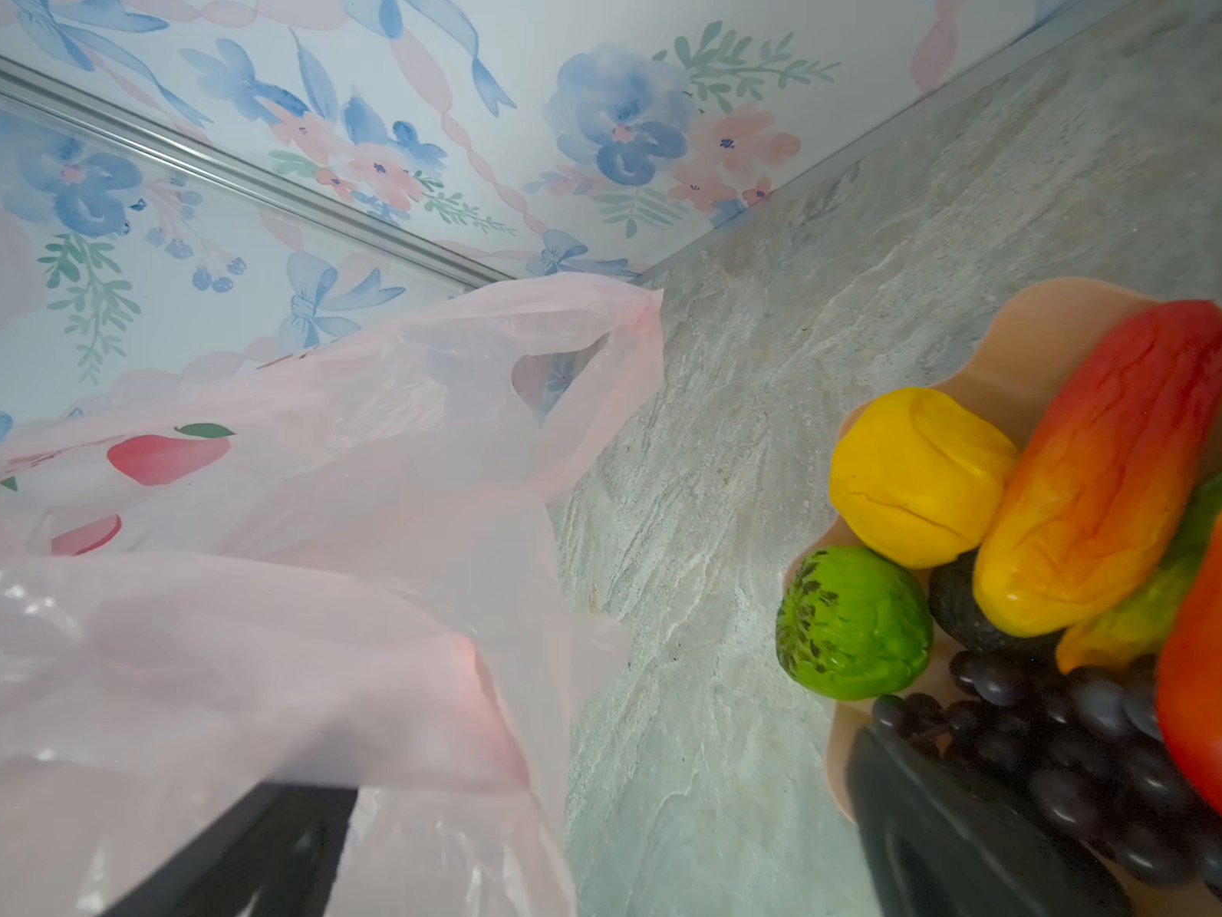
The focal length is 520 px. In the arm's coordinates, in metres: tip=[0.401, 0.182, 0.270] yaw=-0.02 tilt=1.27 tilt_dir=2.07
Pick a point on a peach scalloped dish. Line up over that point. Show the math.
Peach scalloped dish: pixel (1046, 334)
Where the gripper would land: (1062, 766)
Gap right in the image ≈ 0.046 m (as if seen from straight overhead; perspective puts the point's pixel left of the landing spot)
Gap up in the image ≈ 0.154 m
Image right, in the arm's axes = (cos(yaw), sin(yaw)) = (cos(-0.02), sin(-0.02)) = (1.000, -0.020)
Image up, in the arm's axes = (-sin(yaw), cos(yaw)) = (0.020, 1.000)
Move = gap right × image right + gap up × image up = 0.046 × (1.000, -0.020) + 0.154 × (0.020, 1.000) = (0.049, 0.153) m
New position = tip + move = (0.401, 0.182) + (0.049, 0.153) = (0.450, 0.335) m
Length of the move = √(0.049² + 0.153²) = 0.161 m
Lined up before moving (within 0.02 m)? 0.161 ≥ 0.02, so no
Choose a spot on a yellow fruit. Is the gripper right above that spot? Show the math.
Yellow fruit: pixel (920, 477)
Where the gripper would land: (1062, 766)
Gap right in the image ≈ -0.005 m
Gap up in the image ≈ 0.101 m
Image right, in the arm's axes = (cos(yaw), sin(yaw)) = (cos(-0.02), sin(-0.02)) = (1.000, -0.020)
Image up, in the arm's axes = (-sin(yaw), cos(yaw)) = (0.020, 1.000)
Move = gap right × image right + gap up × image up = -0.005 × (1.000, -0.020) + 0.101 × (0.020, 1.000) = (-0.003, 0.101) m
New position = tip + move = (0.401, 0.182) + (-0.003, 0.101) = (0.398, 0.283) m
Length of the move = √((-0.003)² + 0.101²) = 0.101 m
Lined up (within 0.02 m)? 0.101 ≥ 0.02, so no
